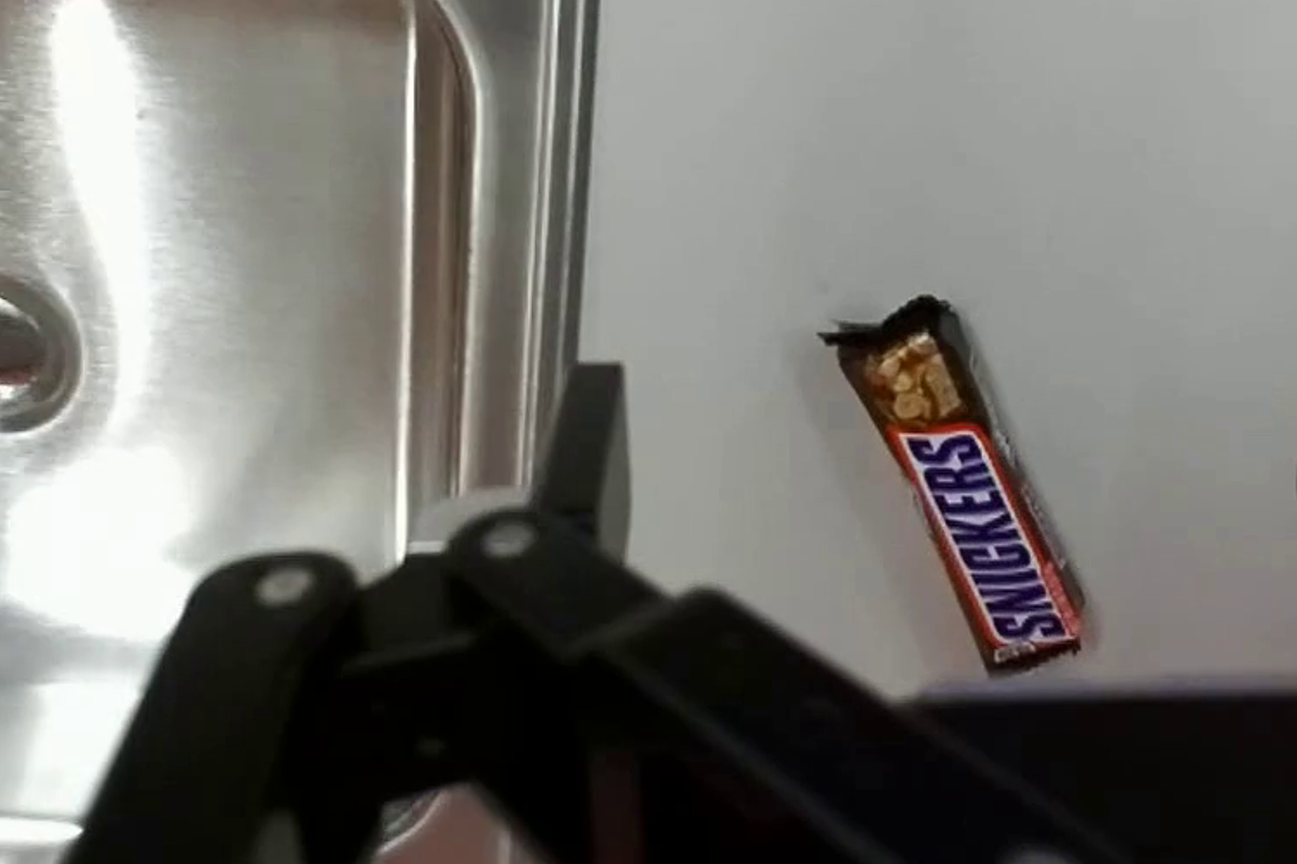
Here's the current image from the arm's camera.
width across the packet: 0.030 meters
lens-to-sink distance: 0.344 meters
